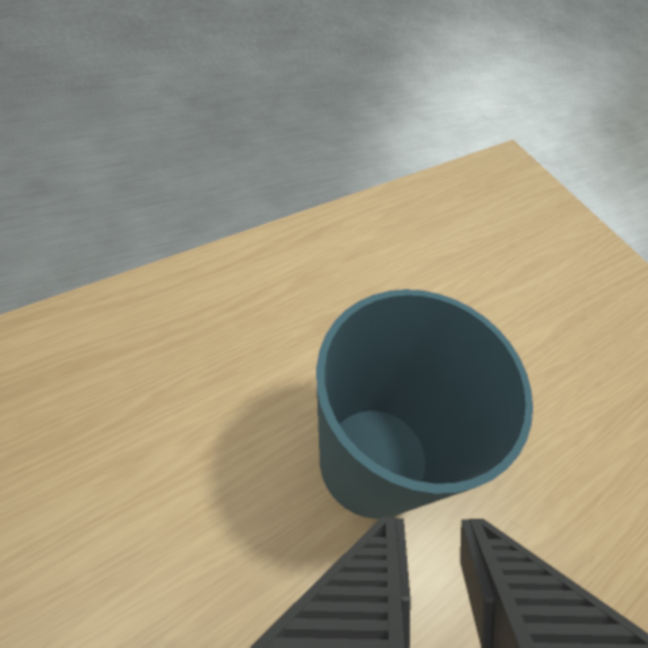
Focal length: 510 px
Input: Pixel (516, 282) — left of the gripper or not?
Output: no
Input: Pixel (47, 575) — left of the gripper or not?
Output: yes
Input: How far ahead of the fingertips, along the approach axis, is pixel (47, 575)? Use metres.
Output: about 0.084 metres
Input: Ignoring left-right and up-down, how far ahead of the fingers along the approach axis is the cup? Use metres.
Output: about 0.147 metres
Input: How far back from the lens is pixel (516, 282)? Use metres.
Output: about 0.351 metres
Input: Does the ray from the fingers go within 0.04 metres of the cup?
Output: yes
